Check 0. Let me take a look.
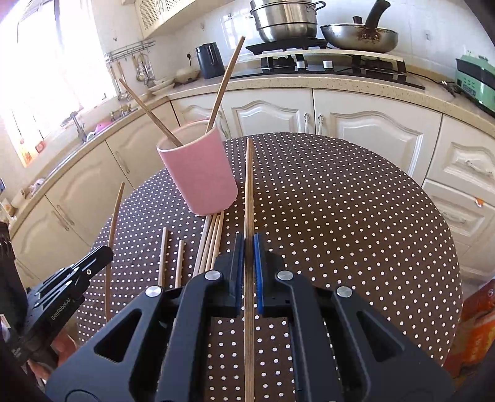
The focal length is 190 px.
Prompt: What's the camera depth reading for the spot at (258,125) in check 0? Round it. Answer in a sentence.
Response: In camera coordinates, the spot at (258,125) in check 0 has a depth of 28 inches.

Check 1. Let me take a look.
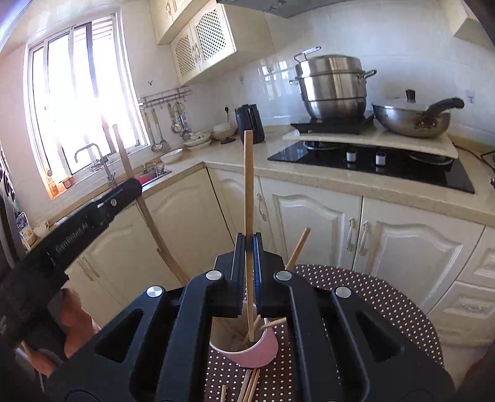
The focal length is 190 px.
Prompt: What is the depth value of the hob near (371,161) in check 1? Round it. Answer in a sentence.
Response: Looking through the camera, the hob near (371,161) in check 1 is about 20 inches away.

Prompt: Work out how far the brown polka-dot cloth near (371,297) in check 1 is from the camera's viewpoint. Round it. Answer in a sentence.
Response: The brown polka-dot cloth near (371,297) in check 1 has a depth from the camera of 10 inches.

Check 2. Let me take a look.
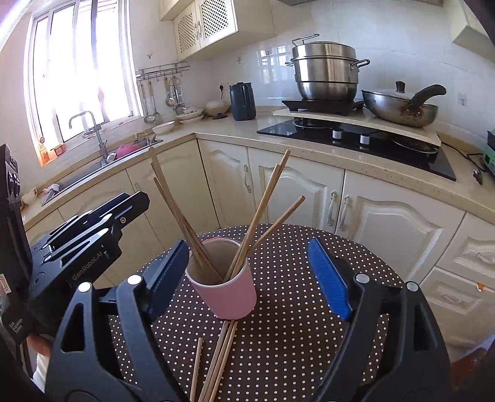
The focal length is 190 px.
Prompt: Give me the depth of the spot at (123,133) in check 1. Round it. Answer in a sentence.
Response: Looking through the camera, the spot at (123,133) in check 1 is about 48 inches away.

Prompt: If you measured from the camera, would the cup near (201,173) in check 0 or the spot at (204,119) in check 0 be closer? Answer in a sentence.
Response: Comparing the cup near (201,173) in check 0 and the spot at (204,119) in check 0, the smaller distance from the camera belongs to the cup near (201,173) in check 0.

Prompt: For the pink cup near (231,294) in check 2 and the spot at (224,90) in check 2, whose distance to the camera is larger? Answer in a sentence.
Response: From the camera's viewpoint, the farther of the pink cup near (231,294) in check 2 and the spot at (224,90) in check 2 is the spot at (224,90) in check 2.

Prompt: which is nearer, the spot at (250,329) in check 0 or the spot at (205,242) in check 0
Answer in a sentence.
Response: Of the two, the spot at (250,329) in check 0 and the spot at (205,242) in check 0, the one nearest the camera is the spot at (250,329) in check 0.

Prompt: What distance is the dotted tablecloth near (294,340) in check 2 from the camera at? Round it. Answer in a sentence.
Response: Looking through the camera, the dotted tablecloth near (294,340) in check 2 is about 8 inches away.

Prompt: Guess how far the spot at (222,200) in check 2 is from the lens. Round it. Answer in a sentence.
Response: The distance between the camera and the spot at (222,200) in check 2 comes out to 46 inches.

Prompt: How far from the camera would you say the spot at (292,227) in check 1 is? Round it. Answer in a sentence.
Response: In camera coordinates, the spot at (292,227) in check 1 has a depth of 29 inches.

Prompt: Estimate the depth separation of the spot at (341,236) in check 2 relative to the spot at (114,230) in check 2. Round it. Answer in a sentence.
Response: The spot at (341,236) in check 2 is more remote from the camera than the spot at (114,230) in check 2 by 20 inches.

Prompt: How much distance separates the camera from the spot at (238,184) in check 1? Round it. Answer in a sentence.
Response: The camera is separated from the spot at (238,184) in check 1 by 35 inches.

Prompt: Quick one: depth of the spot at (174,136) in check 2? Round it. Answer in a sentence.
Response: From the lens, the spot at (174,136) in check 2 is about 40 inches away.

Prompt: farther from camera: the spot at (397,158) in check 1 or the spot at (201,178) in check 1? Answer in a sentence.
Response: Measured from the camera, the farther of the spot at (397,158) in check 1 and the spot at (201,178) in check 1 is the spot at (201,178) in check 1.

